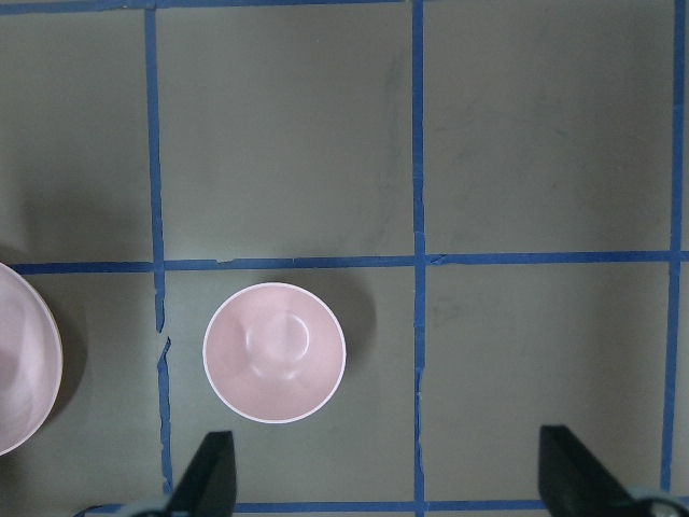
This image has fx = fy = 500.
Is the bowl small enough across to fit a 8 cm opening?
no

